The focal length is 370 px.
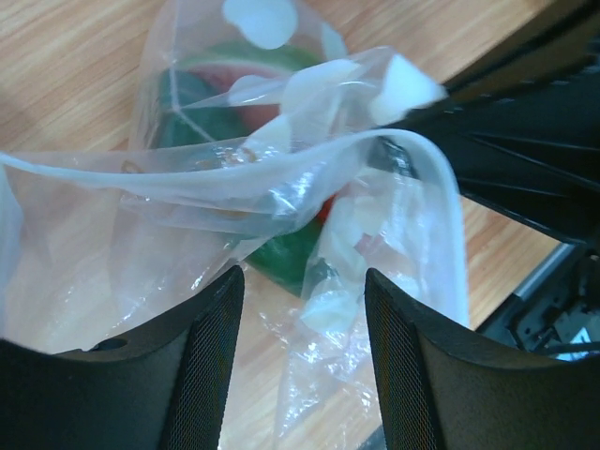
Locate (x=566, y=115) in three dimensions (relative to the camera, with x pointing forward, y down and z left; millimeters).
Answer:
(94, -29, -68)

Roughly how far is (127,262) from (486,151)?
181 millimetres

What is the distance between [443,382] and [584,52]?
0.078m

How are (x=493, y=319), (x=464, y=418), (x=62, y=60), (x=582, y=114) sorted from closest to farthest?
(x=464, y=418)
(x=582, y=114)
(x=62, y=60)
(x=493, y=319)

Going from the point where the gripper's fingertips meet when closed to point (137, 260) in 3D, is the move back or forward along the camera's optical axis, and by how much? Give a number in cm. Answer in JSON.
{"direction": "forward", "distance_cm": 5.0}

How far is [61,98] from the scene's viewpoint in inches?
6.91

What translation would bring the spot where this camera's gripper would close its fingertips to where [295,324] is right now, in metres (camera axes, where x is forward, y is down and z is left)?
(0.095, 0.044, 0.006)

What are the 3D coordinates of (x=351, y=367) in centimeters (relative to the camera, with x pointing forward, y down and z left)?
(26.8, 10.2, -3.3)

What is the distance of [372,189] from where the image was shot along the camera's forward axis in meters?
0.144

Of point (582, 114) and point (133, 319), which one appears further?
point (133, 319)

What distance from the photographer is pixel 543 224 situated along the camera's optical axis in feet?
0.390

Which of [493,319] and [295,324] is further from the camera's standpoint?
[493,319]

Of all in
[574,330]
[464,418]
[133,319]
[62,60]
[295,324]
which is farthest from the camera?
[574,330]

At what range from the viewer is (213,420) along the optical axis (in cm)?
10.2

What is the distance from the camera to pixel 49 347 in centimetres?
19.3

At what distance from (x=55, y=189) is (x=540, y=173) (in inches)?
8.25

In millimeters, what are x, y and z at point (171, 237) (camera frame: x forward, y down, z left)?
(195, 5, 72)

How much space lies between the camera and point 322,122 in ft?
0.373

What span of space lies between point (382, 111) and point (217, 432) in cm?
10.8

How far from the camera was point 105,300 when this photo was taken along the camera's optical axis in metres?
0.199

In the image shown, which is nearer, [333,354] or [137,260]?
[137,260]

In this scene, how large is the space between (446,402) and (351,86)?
0.086 metres

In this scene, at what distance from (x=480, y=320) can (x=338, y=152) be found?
25.8 centimetres

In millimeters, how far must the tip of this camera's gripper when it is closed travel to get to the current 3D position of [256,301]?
92

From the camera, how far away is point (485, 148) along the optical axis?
0.113 m

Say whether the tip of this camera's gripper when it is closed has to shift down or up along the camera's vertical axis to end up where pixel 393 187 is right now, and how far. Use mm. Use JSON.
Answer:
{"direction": "up", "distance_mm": 36}

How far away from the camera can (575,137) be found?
100 millimetres
